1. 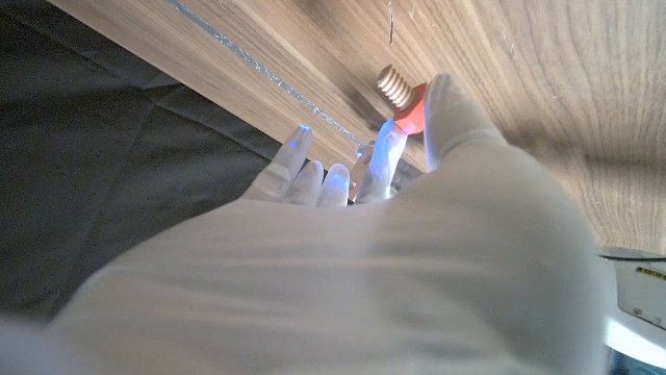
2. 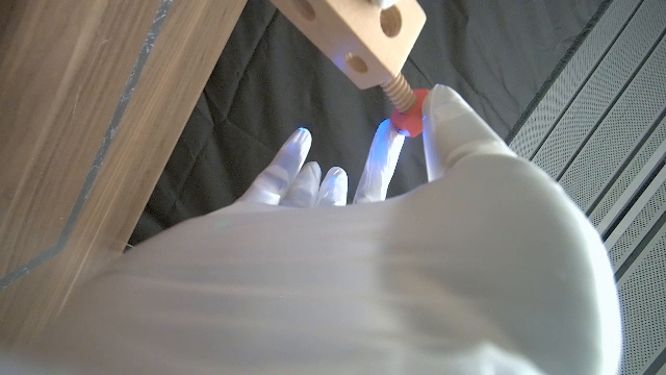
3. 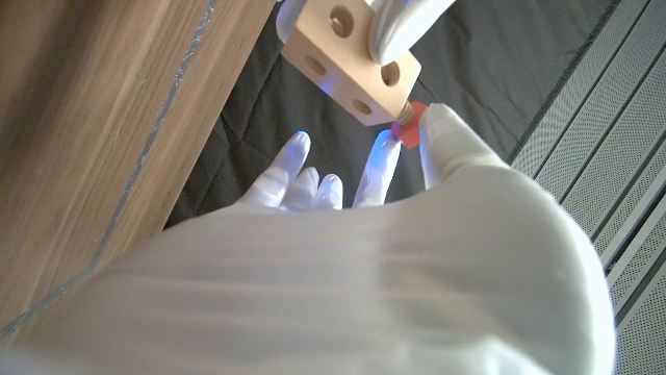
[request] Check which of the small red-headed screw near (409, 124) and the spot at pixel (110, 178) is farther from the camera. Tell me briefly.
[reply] That's the spot at pixel (110, 178).
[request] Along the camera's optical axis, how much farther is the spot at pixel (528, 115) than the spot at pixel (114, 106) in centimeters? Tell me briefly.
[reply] Looks like 55.9 centimetres.
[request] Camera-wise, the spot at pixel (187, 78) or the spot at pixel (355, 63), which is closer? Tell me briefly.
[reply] Pretty sure it's the spot at pixel (355, 63).
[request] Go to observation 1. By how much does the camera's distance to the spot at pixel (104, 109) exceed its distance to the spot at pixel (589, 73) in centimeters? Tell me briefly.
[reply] The spot at pixel (104, 109) is 25.3 centimetres farther back.
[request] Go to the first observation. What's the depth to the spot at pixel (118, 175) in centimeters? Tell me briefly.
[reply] 44.8 centimetres from the camera.
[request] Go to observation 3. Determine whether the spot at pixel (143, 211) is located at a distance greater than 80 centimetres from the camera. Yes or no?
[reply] no
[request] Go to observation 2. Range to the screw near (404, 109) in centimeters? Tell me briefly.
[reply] The camera is 10.4 centimetres from the screw near (404, 109).
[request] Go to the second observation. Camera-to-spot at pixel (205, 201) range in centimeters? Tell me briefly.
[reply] Somewhere near 57.5 centimetres.
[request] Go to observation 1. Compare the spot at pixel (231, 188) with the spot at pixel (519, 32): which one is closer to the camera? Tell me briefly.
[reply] Should be the spot at pixel (519, 32).
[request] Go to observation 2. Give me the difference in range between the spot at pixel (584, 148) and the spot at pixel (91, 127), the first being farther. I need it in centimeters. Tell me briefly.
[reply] Looks like 97.0 centimetres.
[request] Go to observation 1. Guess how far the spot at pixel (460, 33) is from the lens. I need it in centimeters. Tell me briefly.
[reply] 18.4 centimetres, roughly.
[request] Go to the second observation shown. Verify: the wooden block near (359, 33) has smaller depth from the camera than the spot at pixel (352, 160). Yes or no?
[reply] yes
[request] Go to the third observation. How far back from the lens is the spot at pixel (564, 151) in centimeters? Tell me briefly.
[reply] It's about 126.6 centimetres away.
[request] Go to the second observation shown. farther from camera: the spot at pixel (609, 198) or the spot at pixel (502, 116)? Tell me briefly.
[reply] That's the spot at pixel (609, 198).
